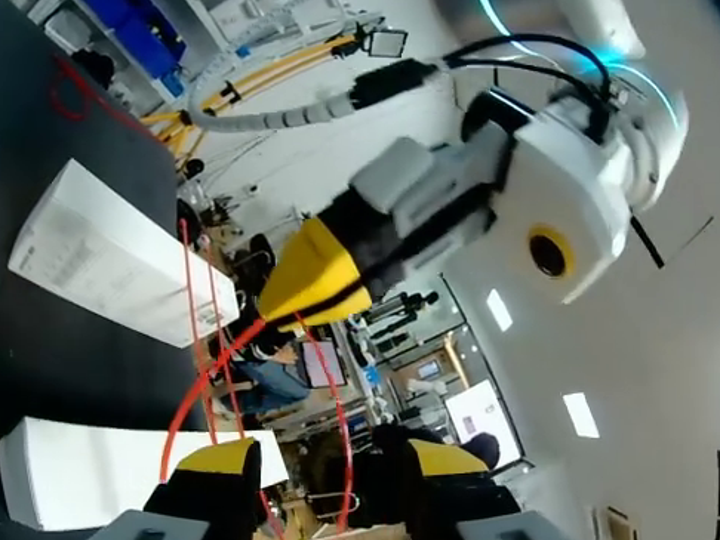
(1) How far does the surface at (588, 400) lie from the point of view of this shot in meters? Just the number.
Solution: 2.42
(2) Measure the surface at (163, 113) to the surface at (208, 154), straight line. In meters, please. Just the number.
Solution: 0.65
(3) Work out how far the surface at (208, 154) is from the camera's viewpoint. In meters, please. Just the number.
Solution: 2.26
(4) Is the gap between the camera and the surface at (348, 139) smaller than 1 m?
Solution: no
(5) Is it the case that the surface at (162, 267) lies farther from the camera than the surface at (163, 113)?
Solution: no
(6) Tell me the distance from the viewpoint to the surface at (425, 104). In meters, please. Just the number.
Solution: 2.74
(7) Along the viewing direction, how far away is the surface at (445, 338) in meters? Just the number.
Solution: 5.67
